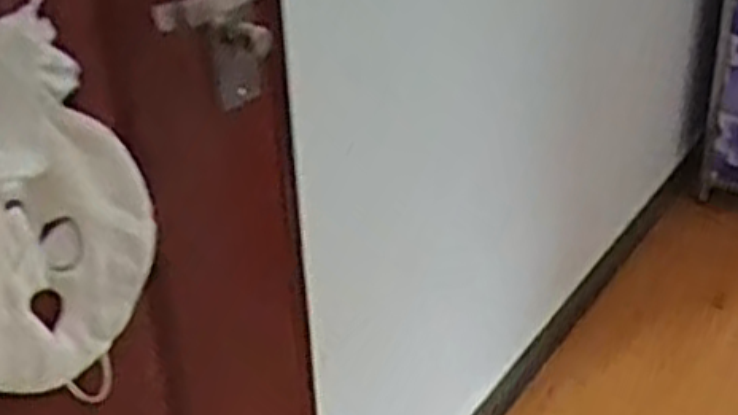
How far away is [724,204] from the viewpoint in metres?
2.65

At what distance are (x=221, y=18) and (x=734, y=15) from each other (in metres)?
1.60

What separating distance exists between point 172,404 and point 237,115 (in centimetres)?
29.3

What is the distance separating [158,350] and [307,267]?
309mm

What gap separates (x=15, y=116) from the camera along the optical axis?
0.73m

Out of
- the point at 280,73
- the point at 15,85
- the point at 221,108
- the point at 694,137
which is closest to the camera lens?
the point at 15,85

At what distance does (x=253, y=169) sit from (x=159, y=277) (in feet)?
0.47

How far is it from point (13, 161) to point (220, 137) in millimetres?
234

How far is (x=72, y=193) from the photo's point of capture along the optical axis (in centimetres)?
81.0

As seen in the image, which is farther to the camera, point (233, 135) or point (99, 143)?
point (233, 135)

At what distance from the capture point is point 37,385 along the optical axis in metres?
0.82

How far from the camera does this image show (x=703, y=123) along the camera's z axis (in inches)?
98.37

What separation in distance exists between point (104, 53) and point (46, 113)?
0.08m

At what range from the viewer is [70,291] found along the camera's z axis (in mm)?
845

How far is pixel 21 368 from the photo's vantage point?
0.81m

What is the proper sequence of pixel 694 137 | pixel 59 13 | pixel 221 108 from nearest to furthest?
pixel 59 13 < pixel 221 108 < pixel 694 137

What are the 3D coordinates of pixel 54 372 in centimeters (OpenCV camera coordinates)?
(-24.7, 13.0, 84.2)

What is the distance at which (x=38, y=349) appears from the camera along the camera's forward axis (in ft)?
2.70

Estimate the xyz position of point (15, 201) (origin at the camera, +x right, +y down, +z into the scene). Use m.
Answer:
(-0.256, -0.004, 0.777)

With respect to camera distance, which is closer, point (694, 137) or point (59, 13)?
point (59, 13)

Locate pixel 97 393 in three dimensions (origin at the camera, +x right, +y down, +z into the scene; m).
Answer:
(-0.230, 0.158, 0.905)

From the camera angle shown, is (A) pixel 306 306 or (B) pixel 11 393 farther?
(A) pixel 306 306

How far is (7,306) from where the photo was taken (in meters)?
0.79
